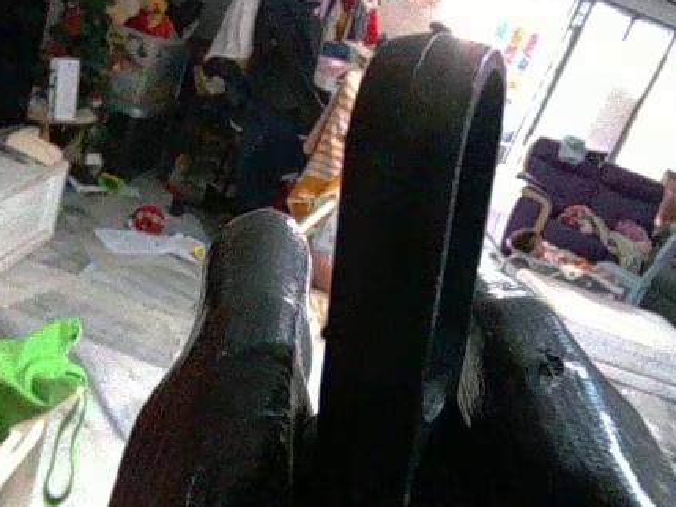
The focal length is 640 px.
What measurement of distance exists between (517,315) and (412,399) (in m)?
0.018

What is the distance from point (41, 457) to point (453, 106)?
105.4 cm

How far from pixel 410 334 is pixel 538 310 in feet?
0.065

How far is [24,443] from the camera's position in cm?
87.1

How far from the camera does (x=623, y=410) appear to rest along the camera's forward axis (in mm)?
63

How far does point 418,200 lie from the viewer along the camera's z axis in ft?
0.197

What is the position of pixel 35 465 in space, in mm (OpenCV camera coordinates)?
(-451, 315, 948)

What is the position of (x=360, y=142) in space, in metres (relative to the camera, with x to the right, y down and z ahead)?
(0.002, -0.011, 0.064)

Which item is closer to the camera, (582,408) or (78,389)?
(582,408)

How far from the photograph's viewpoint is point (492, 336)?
0.227 feet

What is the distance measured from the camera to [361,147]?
64 millimetres

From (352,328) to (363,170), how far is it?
16mm

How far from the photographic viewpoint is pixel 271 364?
6.5cm

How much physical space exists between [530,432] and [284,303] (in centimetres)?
3.0

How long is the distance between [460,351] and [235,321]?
24 mm

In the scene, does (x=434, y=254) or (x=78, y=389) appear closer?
(x=434, y=254)

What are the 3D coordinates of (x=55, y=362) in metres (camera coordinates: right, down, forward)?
(-0.386, 0.149, 0.869)

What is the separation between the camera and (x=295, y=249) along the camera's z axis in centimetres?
9.1

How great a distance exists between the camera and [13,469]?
940mm

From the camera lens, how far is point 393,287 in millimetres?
61
